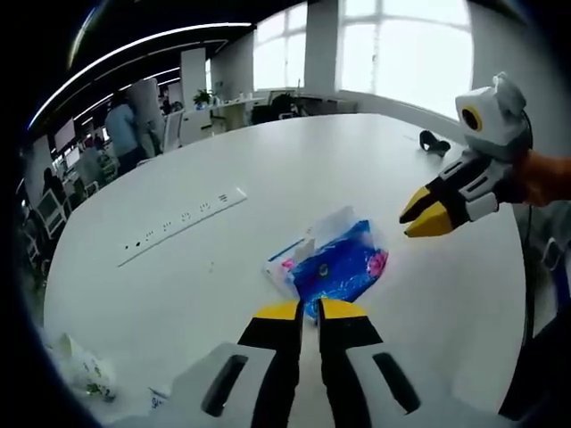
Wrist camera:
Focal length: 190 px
### Estimate the distance from the camera to the white round table located at 268,169.
0.441 m

### How much distance separates the camera from the white power strip located at 183,223?
0.291 m

### Between the white power strip located at 183,223 and the spot at pixel 384,218, what's the distance?
0.357 m

### Is the blue tissue pack located at 331,264 more remote from the camera than the spot at pixel 417,168?
no

